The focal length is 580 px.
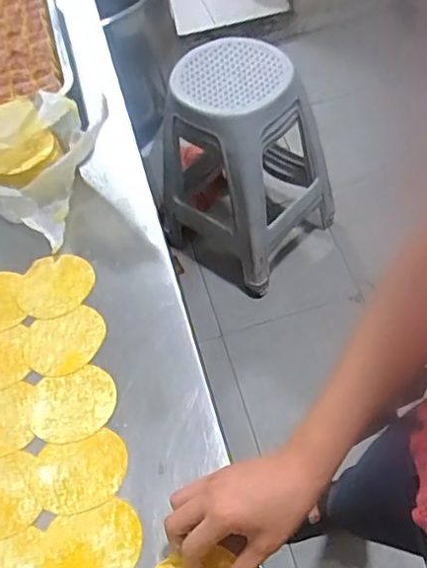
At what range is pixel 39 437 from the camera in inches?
21.48

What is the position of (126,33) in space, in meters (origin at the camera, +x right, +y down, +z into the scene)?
(-0.184, -0.542, 1.408)

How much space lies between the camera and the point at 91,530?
0.482m

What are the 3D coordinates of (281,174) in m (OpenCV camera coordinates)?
(0.186, -0.278, 1.578)

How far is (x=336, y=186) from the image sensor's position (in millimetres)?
1679

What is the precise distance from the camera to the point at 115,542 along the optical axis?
47.2 centimetres

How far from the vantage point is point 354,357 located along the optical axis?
42.3 cm

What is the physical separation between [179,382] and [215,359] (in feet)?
2.955

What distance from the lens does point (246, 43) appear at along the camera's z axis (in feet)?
4.539

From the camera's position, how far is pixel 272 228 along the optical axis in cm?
147.4

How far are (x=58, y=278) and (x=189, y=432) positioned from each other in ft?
0.769

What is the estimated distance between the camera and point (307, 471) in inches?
16.09

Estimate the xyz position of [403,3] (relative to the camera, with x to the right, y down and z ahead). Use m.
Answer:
(0.615, -0.875, 1.940)

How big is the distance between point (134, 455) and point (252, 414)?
0.949m

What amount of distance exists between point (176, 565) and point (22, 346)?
11.02 inches

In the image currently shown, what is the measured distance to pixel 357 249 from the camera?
1.640 meters
